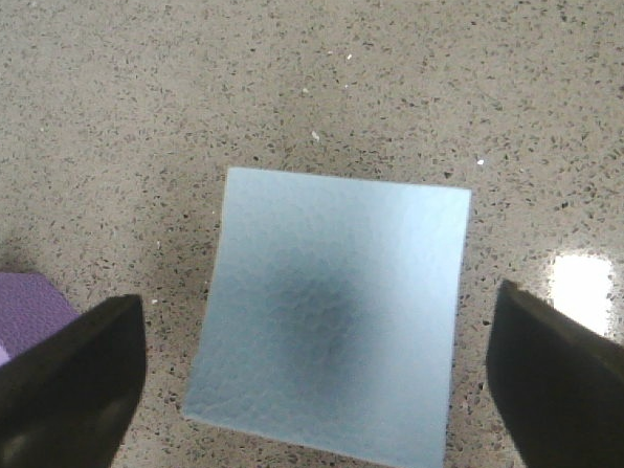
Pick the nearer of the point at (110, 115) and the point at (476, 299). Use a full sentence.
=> Depth-wise, of the point at (110, 115) and the point at (476, 299), the nearer is the point at (476, 299).
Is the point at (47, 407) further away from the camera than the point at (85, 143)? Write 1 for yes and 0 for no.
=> 0
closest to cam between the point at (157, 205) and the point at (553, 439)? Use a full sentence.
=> Of the point at (157, 205) and the point at (553, 439), nearest the camera position is the point at (553, 439).
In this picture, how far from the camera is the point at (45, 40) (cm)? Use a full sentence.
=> Measured from the camera, the point at (45, 40) is 30 cm away.
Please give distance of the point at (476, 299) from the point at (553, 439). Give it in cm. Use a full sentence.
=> The point at (553, 439) lies at a distance from the point at (476, 299) of about 15 cm.
